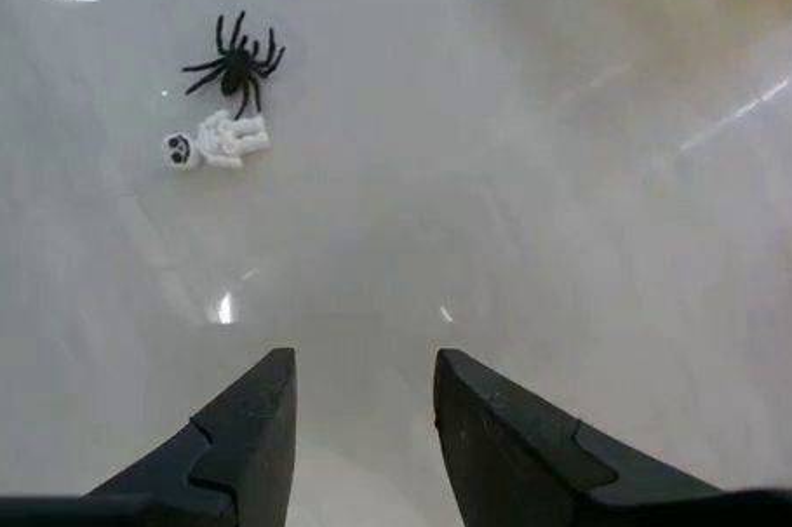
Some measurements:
Input: Distance from the jaw tips to the black spider at 234,56 along the approach axis, in metres?
Output: 0.110
Input: Distance from the jaw tips to the small skeleton at 216,143 along the approach axis, in metres?
Output: 0.091
Input: Is the black spider at 234,56 left or right of the gripper, and by how much, in metres? Use signs: + is left.
Output: 0.042
Input: Compute the lateral displacement of the small skeleton at 216,143 from the center of the fingertips. Report lengths in metres. Count left as positive.
Output: 0.046
